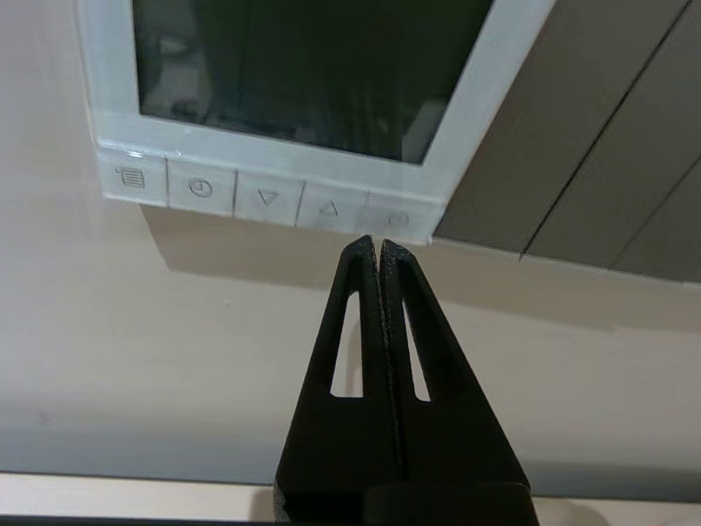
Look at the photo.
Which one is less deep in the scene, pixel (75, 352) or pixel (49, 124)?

pixel (49, 124)

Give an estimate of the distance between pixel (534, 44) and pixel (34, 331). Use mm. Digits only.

194

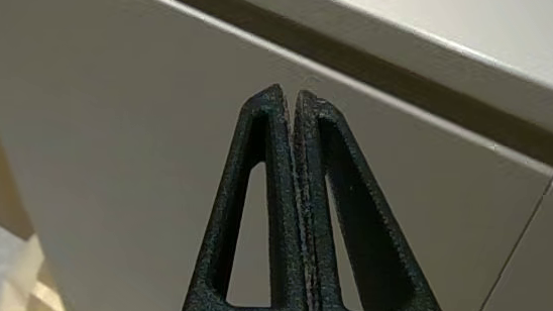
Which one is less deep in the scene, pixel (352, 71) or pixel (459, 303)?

pixel (352, 71)

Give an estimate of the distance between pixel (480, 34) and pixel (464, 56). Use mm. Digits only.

16

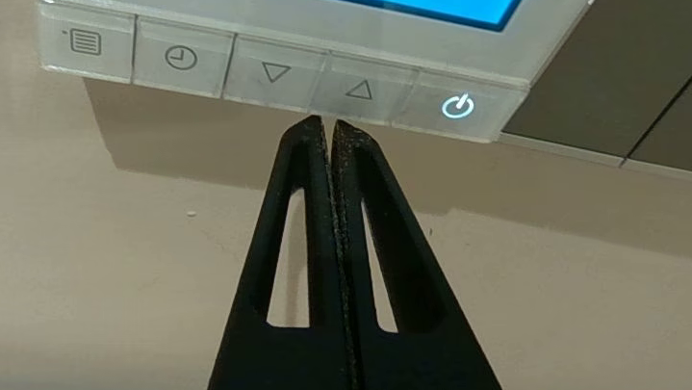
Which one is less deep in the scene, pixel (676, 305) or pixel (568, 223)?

pixel (568, 223)

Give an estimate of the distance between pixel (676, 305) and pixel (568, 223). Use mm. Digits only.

65

